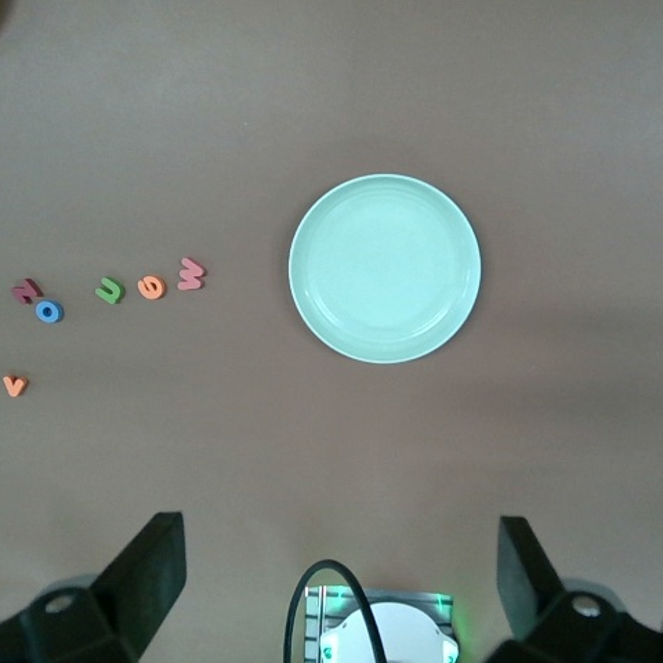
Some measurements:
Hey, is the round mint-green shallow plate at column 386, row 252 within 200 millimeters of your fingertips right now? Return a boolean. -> False
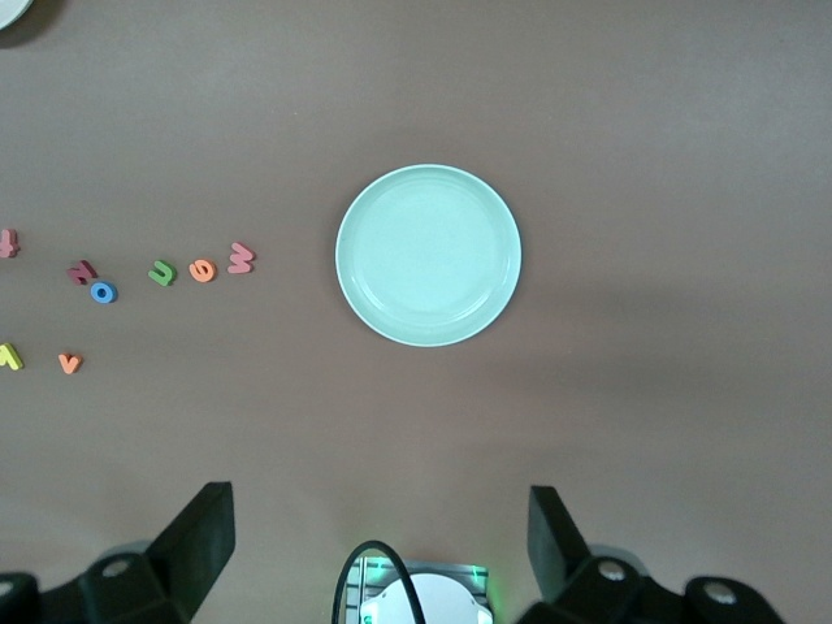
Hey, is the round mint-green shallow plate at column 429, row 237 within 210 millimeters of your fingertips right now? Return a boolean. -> False
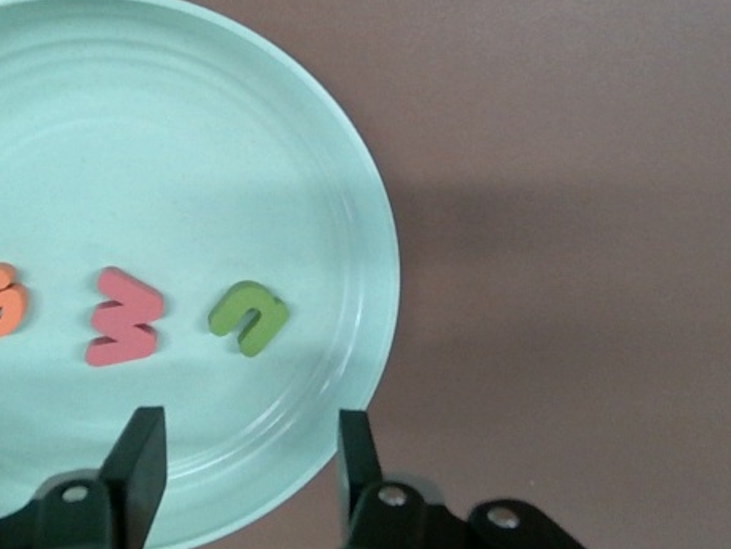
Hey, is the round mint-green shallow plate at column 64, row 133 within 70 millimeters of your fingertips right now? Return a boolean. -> False
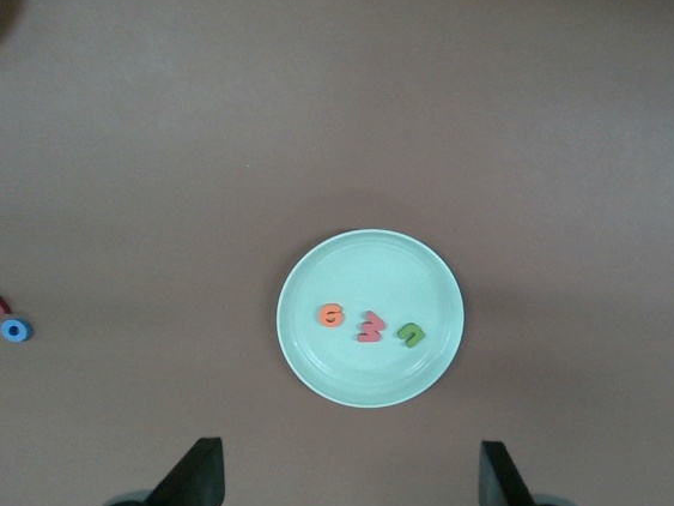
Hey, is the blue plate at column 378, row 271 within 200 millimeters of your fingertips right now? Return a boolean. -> False
